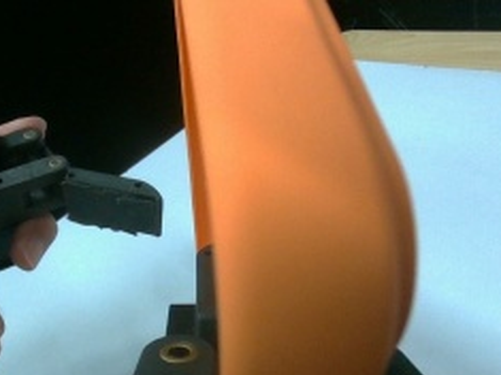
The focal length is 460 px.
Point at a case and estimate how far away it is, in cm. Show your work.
Position in the image: (293, 233)
Opposite edges: (213, 255), (415, 239)
Span in pixels = sqrt((415 - 213)^2 + (255 - 239)^2) = 203 px
Actual span ≈ 2.0 cm
Distance from the camera = focal length * actual span / span in pixels = 460 * 2.0 / 203 = 4.5 cm
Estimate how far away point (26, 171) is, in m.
0.184
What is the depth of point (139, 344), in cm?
32.2
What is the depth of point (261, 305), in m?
0.046
